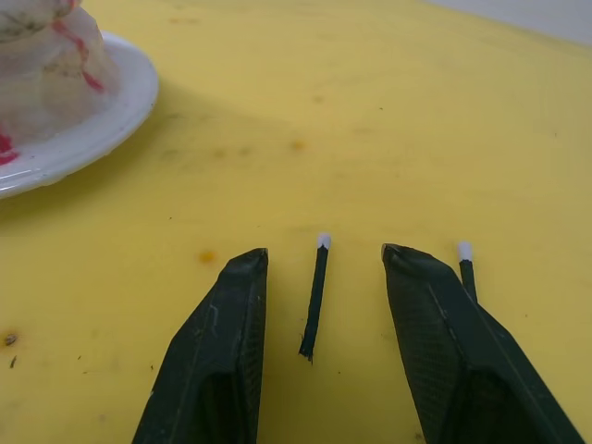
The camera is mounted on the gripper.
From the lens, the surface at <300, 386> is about 8 cm away.
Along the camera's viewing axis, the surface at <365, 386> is 8 cm out.
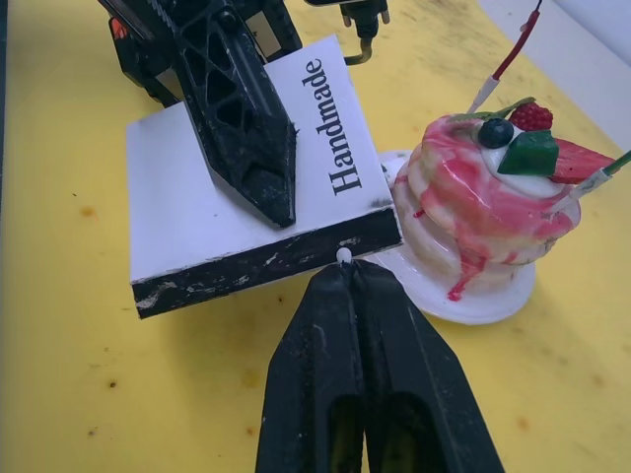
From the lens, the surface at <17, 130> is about 20 cm away.
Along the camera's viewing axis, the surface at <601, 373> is 21 cm out.
